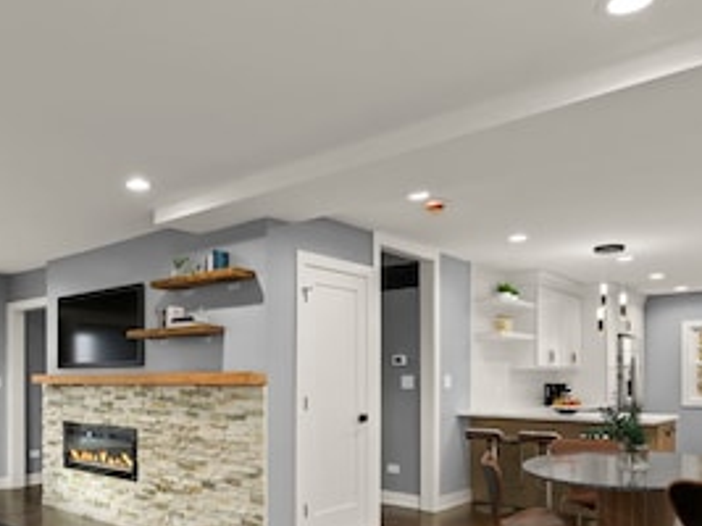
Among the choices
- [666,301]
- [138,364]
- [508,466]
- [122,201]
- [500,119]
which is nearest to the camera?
[500,119]

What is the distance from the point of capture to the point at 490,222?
561 cm

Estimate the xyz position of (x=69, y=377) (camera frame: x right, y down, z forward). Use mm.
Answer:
(-2616, 1066, 5993)

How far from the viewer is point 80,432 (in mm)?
5879

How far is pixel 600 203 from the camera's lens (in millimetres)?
5122

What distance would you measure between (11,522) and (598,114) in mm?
5363

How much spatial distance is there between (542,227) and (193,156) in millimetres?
3111

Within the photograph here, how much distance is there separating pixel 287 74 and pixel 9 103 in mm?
1267

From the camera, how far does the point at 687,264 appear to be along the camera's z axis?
25.4 ft

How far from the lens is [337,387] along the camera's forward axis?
5114 mm

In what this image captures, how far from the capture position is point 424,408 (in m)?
6.43

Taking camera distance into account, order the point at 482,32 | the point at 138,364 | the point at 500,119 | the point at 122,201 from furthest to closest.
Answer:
the point at 138,364
the point at 122,201
the point at 500,119
the point at 482,32

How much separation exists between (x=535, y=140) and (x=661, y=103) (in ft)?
1.78

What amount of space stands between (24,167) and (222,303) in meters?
1.67

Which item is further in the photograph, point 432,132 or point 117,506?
point 117,506

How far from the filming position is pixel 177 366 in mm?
5260

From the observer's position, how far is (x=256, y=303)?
4.76 meters

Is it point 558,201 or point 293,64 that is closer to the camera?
point 293,64

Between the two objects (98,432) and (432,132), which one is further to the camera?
(98,432)

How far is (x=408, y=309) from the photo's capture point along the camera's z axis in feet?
22.2

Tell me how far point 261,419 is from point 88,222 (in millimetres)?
2078

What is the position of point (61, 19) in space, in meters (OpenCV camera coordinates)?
(-1.01, -0.81, 2.43)

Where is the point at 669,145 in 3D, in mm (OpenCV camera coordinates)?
(1594, -547, 3894)
